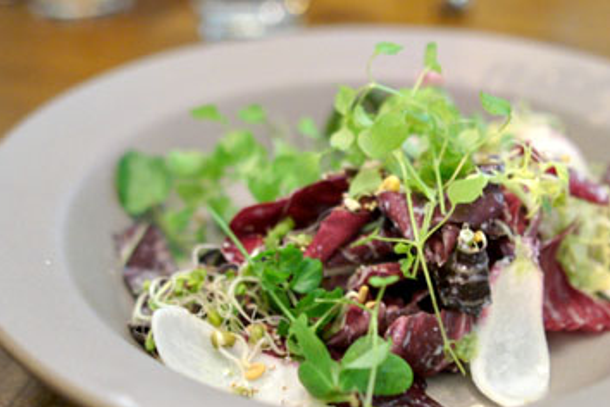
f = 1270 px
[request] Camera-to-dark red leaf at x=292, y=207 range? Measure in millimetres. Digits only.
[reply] 407
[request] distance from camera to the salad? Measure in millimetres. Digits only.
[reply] 387
